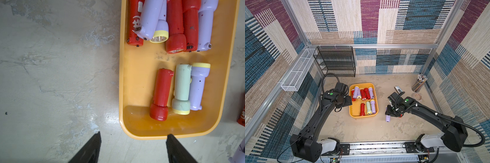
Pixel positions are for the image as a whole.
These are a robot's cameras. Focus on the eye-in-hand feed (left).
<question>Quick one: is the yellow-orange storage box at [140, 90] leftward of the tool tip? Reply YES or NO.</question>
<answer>NO.</answer>
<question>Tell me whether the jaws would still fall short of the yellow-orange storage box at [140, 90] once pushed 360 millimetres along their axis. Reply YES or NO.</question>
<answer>NO.</answer>
